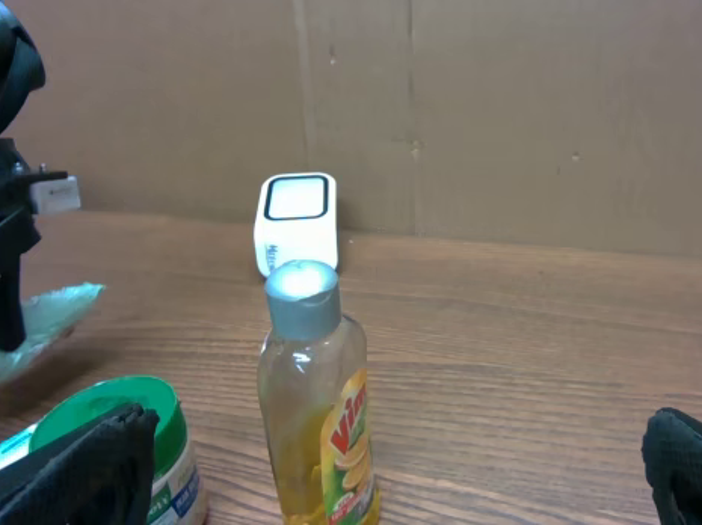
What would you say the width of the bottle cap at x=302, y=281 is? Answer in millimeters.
30 millimeters.
